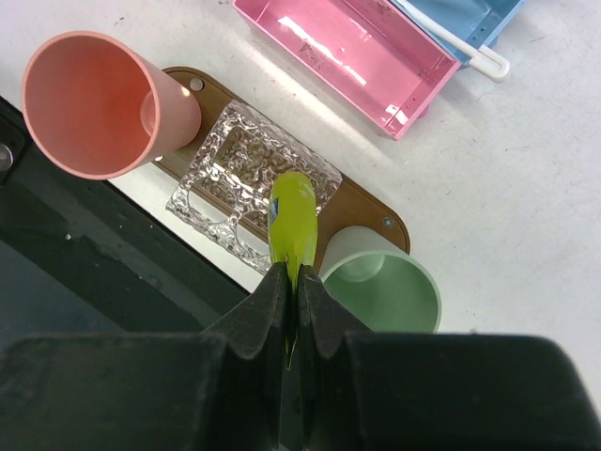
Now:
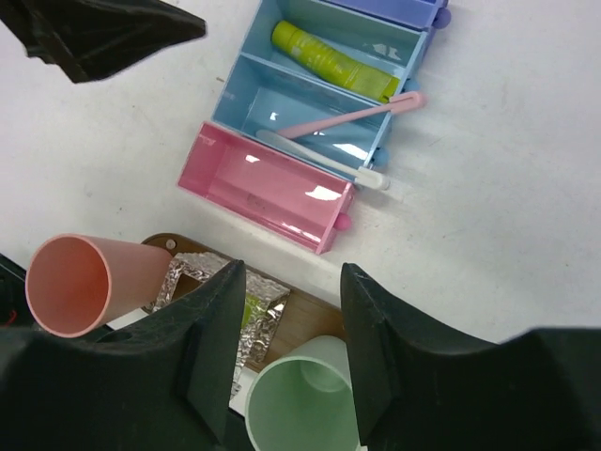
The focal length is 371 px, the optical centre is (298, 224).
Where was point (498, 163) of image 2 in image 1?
[592, 82]
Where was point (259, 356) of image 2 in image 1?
hidden
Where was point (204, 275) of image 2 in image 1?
[262, 133]
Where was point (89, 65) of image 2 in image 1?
out of view
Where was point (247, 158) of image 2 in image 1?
out of view
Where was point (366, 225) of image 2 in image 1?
[431, 117]
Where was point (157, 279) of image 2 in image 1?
[187, 125]
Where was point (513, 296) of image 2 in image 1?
[546, 223]
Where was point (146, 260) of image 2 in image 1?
[182, 98]
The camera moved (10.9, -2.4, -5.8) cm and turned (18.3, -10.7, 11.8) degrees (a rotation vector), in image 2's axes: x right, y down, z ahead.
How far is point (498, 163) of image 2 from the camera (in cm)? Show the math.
Match in image 1: (592, 82)
Lens distortion: small
With the camera's turn undone = (592, 82) rotated by (-18.3, 10.7, -11.8) degrees = (657, 127)
Shift in x = 657 - 498 = 159 px
Pixels from centre = 657 - 298 = 359 px
Depth = (focal length × move right - pixels from centre × move ahead) / shift = (371 × 10.9 - 359 × (-5.8)) / 159 = (4043.9 - (-2082.2)) / 159 = 6126.1 / 159 = 38.5 cm
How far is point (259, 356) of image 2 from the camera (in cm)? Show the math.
Match in image 1: hidden, so can't triangulate
Depth by eye ≈ 39.0 cm
